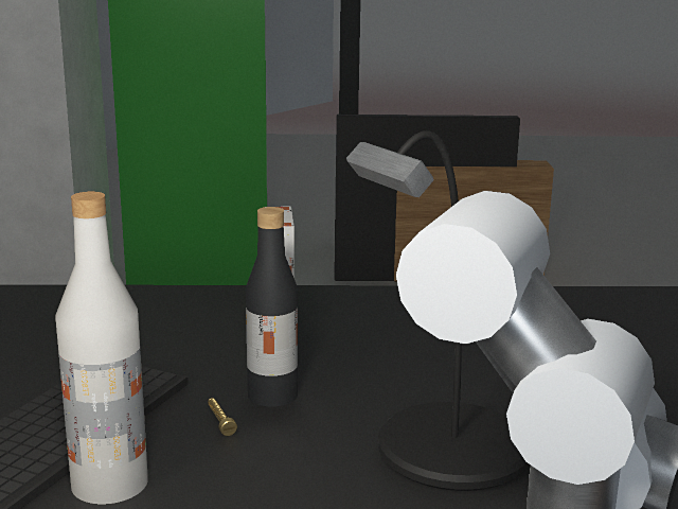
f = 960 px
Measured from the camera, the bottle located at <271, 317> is 108.9 cm away.
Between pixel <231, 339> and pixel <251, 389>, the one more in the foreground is pixel <251, 389>.
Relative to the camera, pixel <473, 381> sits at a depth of 119.6 cm.
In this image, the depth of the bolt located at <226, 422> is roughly 105.4 cm.
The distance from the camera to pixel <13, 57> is 238.5 cm.
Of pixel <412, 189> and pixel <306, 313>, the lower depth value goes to pixel <412, 189>.
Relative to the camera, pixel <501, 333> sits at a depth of 74.4 cm.
